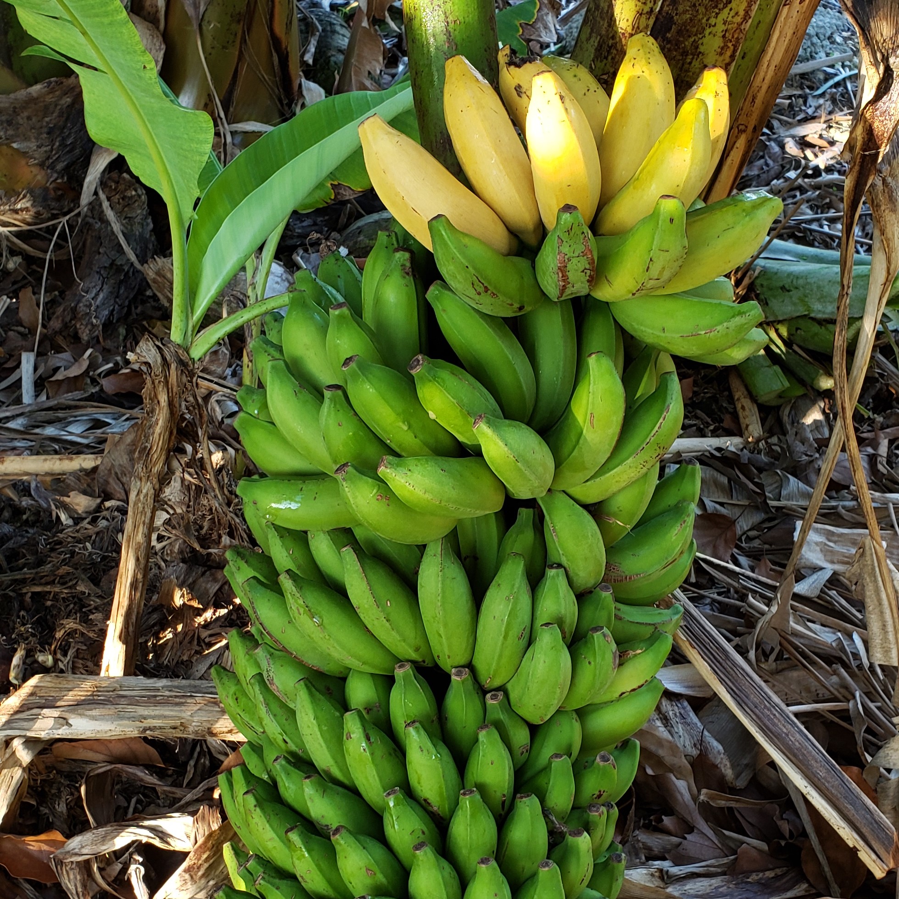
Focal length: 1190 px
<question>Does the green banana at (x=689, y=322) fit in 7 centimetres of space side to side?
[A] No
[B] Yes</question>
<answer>[B]</answer>
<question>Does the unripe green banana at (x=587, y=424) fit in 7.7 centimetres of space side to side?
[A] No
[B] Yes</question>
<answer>[B]</answer>
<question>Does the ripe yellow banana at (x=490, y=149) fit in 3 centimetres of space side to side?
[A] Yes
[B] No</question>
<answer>[B]</answer>
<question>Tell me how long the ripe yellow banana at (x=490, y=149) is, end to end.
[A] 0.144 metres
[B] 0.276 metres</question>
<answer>[A]</answer>
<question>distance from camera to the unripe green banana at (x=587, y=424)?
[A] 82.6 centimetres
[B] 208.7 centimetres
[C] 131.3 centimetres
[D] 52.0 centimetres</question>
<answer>[A]</answer>
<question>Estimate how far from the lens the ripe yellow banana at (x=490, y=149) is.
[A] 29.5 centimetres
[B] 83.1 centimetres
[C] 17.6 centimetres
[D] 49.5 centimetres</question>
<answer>[B]</answer>
